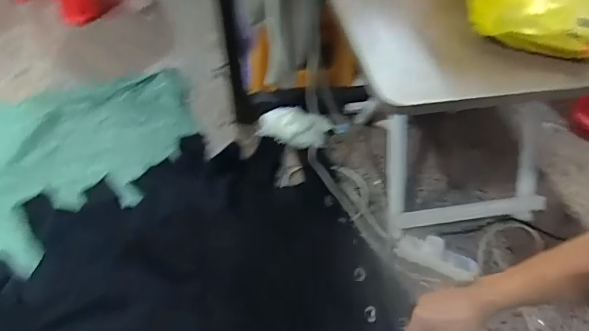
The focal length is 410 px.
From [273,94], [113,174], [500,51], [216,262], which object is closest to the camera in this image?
[500,51]

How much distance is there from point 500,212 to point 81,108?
1.139m

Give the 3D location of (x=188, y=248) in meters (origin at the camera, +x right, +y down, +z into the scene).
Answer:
(-0.212, 0.166, 0.824)

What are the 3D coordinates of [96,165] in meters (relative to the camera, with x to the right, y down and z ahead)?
(-0.587, 0.001, 1.225)

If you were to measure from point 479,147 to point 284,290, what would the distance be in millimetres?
553

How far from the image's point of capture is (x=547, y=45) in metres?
0.510

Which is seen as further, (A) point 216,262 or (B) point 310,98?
(B) point 310,98

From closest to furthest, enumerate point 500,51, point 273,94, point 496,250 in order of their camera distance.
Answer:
point 500,51
point 496,250
point 273,94

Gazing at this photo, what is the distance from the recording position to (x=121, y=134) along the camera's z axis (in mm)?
1210

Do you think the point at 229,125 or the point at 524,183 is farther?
the point at 229,125

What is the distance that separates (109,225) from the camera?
0.866 meters

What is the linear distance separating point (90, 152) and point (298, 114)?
63.4cm

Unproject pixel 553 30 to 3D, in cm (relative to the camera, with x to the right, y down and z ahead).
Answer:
(31.5, -16.4, 50.2)

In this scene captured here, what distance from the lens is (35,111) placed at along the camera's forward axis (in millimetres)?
1200

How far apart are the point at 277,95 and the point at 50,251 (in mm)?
623

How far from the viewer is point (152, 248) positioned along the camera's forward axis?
797 mm

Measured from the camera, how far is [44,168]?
1197mm

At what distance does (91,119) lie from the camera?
1.198 metres

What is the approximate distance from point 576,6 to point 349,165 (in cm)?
66.4

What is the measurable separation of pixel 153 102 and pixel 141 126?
8.4 cm

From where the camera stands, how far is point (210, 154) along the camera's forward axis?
1190 mm

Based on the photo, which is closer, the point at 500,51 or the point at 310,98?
the point at 500,51

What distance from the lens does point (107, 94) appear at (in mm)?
1182
